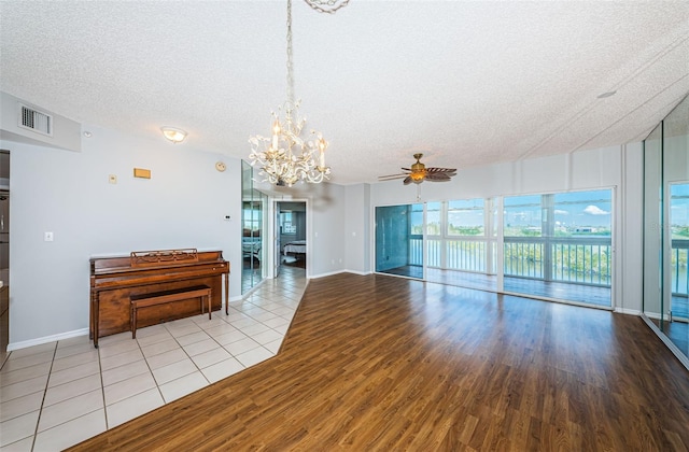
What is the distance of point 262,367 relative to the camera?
238 centimetres

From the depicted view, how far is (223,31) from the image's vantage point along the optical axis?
159cm

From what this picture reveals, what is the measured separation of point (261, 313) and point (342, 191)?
441cm

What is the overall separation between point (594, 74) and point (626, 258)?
11.3 ft

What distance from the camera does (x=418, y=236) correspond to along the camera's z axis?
283 inches

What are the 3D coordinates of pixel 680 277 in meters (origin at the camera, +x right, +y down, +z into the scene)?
(3.68, 0.56, 2.65)

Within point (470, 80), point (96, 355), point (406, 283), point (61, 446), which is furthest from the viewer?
point (406, 283)

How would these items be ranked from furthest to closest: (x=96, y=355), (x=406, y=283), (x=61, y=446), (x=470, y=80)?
(x=406, y=283), (x=96, y=355), (x=470, y=80), (x=61, y=446)

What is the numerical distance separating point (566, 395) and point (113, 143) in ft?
18.6

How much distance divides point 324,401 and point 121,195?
3.69 meters

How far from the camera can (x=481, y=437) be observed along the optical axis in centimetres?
160

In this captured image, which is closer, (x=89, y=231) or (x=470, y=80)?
(x=470, y=80)

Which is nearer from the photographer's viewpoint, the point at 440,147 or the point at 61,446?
the point at 61,446

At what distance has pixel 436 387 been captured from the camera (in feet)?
6.88

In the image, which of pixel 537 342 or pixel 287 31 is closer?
pixel 287 31

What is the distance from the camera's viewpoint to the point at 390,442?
1.56 metres

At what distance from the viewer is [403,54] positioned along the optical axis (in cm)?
181

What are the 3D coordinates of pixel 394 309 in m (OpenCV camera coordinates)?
(0.84, 1.40, 4.06)

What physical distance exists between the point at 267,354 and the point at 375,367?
1.16 metres

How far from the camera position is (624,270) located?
383 centimetres

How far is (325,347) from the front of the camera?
2789mm

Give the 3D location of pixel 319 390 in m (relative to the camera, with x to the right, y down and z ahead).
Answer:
(-0.22, 1.40, 2.06)

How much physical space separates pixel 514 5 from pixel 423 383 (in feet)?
9.17
